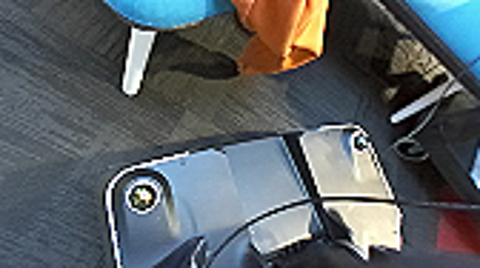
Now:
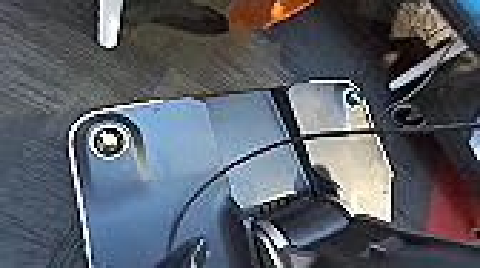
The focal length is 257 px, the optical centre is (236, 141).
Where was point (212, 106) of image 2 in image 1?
[232, 155]
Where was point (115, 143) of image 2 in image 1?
[148, 199]
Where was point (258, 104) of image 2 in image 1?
[272, 149]
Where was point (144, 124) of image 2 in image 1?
[172, 176]
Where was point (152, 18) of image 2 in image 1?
[170, 66]
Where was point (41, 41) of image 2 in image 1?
[71, 91]
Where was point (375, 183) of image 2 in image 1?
[384, 223]
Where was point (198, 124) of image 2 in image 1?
[221, 174]
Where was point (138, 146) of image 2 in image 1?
[168, 199]
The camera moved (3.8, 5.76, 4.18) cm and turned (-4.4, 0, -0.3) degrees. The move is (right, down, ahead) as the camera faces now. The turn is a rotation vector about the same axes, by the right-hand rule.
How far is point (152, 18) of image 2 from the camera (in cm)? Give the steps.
Same point in image 1: (170, 66)
Lens distortion: small
With the camera's turn undone = (170, 66) rotated by (4.4, 0, 0.3) degrees = (169, 44)
Shift in y = 44 - 18 = 26 px
Pixels from centre = 44 - 141 = -97 px
Depth = (focal length × move down - pixels from centre × move ahead) / shift = (257 × 5.76 - (-97) × 4.18) / 26 = (1480.32 - (-405.46)) / 26 = 1885.78 / 26 = 72.5 cm
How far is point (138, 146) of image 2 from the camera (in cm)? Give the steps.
Same point in image 1: (168, 199)
Lens distortion: small
With the camera's turn undone = (168, 199) rotated by (4.4, 0, 0.3) degrees = (169, 178)
Shift in y = 178 - 146 = 32 px
Pixels from centre = 178 - 141 = 37 px
Depth = (focal length × move down - pixels from centre × move ahead) / shift = (257 × 5.76 - 37 × 4.18) / 32 = (1480.32 - 154.66) / 32 = 1325.66 / 32 = 41.4 cm
